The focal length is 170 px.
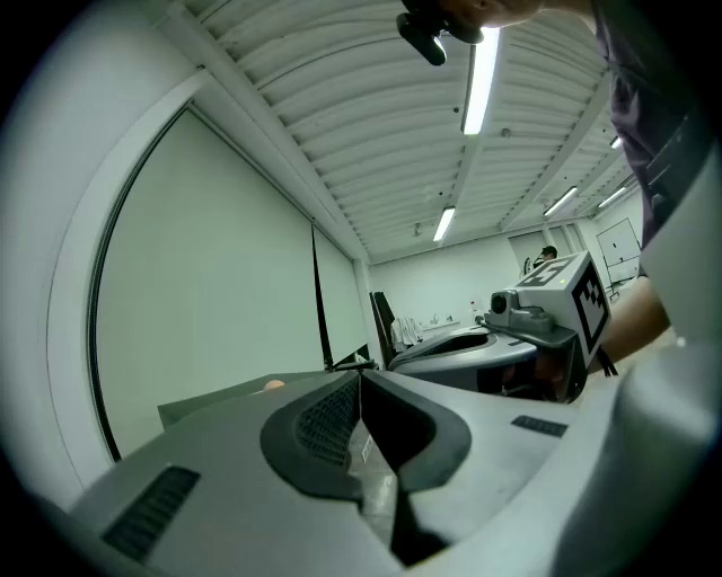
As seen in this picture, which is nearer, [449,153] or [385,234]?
[449,153]

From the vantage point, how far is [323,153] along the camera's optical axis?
153.2 centimetres

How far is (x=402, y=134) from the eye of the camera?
56.40 inches

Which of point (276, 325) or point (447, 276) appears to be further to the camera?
point (447, 276)

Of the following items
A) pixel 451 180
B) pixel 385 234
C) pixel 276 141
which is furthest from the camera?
pixel 385 234

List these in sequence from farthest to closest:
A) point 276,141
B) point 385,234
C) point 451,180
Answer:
point 385,234 → point 451,180 → point 276,141

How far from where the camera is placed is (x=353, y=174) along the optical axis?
1.904 metres

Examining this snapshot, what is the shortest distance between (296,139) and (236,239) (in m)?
1.207

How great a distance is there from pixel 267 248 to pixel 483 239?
5177mm

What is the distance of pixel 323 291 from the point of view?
2.033 meters

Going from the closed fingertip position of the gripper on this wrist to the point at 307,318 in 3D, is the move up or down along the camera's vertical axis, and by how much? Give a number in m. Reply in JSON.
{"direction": "down", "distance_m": 0.252}

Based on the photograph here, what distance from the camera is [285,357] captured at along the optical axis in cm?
116.3

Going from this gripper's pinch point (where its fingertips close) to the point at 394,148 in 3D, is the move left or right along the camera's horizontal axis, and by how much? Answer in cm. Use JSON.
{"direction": "right", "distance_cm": 37.0}

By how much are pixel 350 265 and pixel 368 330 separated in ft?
4.780

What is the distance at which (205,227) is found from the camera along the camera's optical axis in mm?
700

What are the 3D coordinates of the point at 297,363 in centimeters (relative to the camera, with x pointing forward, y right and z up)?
(126.7, -51.3, -61.9)

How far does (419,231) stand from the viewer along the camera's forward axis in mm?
3152

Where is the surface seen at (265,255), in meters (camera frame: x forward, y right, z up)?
(1.183, -0.718, 0.241)

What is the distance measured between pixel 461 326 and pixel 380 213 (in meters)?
3.285

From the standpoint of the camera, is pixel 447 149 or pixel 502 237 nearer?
pixel 447 149

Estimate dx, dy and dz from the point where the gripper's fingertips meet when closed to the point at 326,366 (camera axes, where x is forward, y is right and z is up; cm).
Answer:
(161.5, -37.6, -80.9)

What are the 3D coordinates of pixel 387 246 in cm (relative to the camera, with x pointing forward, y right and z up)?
(421.2, 67.3, 103.5)

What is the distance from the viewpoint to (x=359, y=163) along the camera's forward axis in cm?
176.1

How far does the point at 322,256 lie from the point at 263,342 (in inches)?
57.79

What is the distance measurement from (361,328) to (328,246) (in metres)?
1.689

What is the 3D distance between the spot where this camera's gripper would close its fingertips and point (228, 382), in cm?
95.9

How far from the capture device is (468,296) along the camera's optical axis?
3.929m
